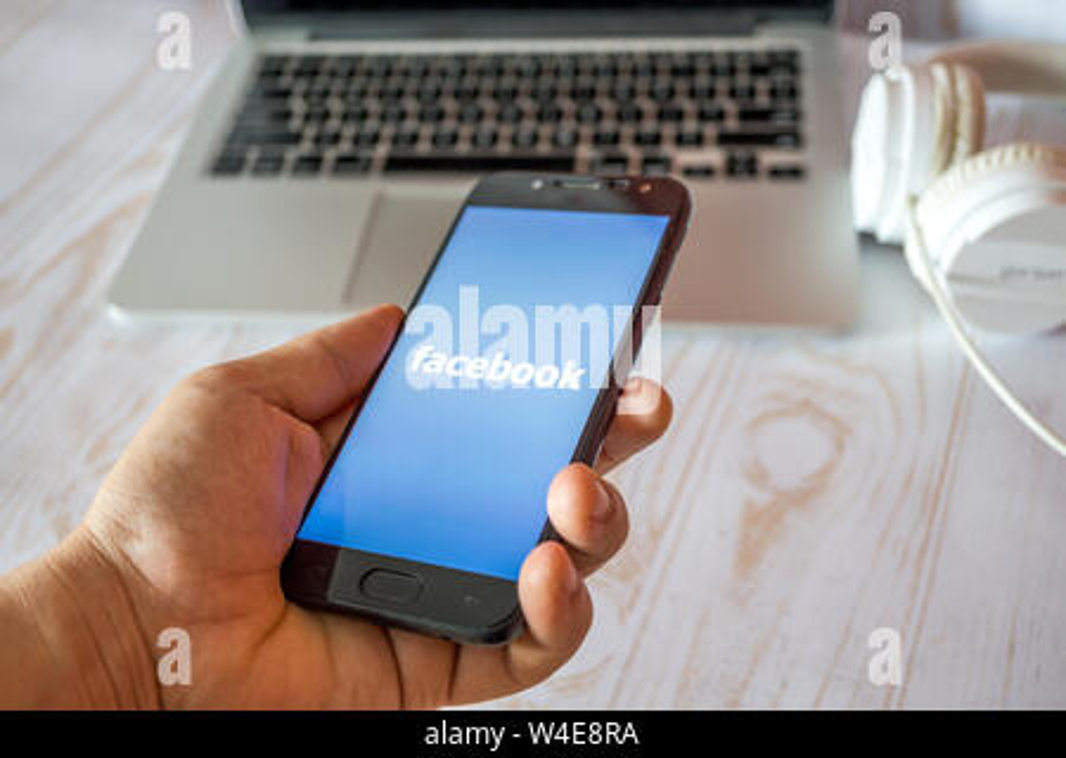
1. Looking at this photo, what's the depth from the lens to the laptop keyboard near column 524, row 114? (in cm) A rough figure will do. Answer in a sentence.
The camera is separated from the laptop keyboard near column 524, row 114 by 66 centimeters.
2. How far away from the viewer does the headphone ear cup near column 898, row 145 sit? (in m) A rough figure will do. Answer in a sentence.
The estimated depth of the headphone ear cup near column 898, row 145 from the camera is 0.55 meters.
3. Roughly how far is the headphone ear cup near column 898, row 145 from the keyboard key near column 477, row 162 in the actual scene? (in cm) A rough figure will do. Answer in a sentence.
A straight line from the headphone ear cup near column 898, row 145 to the keyboard key near column 477, row 162 would be 20 centimeters long.
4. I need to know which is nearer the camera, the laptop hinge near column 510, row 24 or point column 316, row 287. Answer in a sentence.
Of the laptop hinge near column 510, row 24 and point column 316, row 287, the camera is closer to point column 316, row 287.
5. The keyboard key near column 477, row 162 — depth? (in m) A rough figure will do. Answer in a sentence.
The range from the camera to the keyboard key near column 477, row 162 is 0.64 meters.
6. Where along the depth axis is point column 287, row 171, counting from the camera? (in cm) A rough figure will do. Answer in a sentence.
Relative to the camera, point column 287, row 171 sits at a depth of 65 centimeters.
